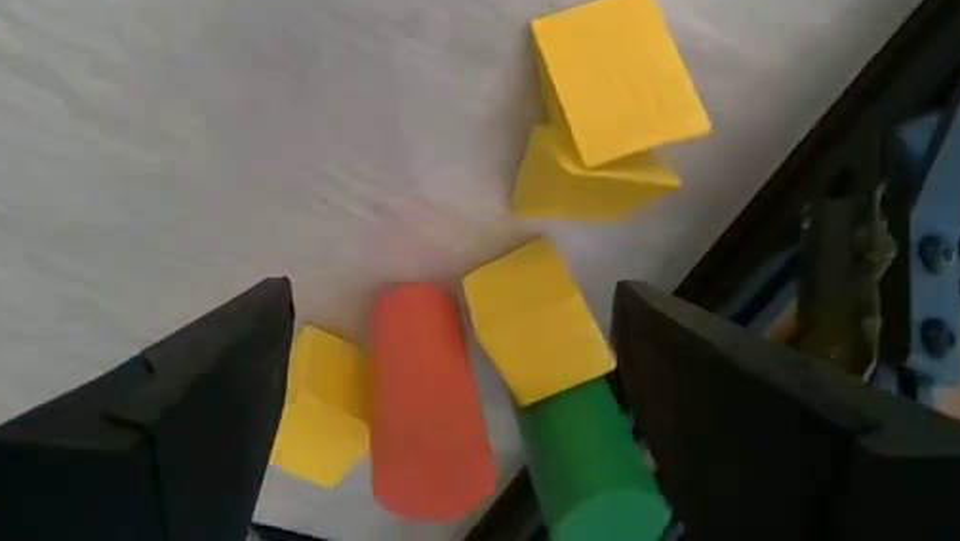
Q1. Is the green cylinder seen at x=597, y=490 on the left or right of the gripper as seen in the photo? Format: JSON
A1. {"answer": "right"}

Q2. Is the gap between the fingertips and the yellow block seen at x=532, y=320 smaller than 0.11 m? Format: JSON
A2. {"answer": true}

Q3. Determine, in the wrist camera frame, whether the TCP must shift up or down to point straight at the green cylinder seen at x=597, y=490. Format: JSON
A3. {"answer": "down"}

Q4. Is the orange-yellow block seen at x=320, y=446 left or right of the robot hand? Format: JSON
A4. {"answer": "left"}

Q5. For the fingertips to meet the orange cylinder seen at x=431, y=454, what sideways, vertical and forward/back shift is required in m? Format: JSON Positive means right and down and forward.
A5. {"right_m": -0.003, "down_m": 0.056, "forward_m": 0.025}

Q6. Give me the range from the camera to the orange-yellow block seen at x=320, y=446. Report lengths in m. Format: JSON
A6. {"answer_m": 0.184}

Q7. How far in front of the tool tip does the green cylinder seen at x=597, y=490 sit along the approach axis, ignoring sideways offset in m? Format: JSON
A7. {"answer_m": 0.023}

